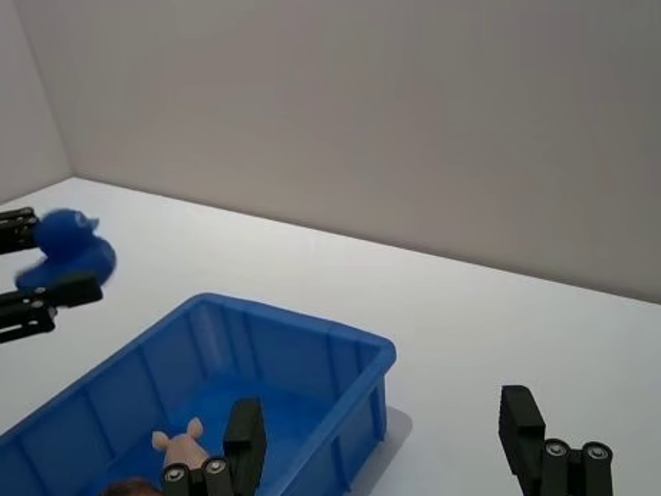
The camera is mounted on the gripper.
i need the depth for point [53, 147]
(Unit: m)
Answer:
0.929 meters
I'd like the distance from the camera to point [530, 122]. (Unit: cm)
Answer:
48.7 centimeters
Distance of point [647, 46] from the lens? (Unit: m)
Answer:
0.408 meters
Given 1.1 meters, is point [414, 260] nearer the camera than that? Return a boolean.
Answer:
True
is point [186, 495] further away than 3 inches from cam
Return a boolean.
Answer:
True
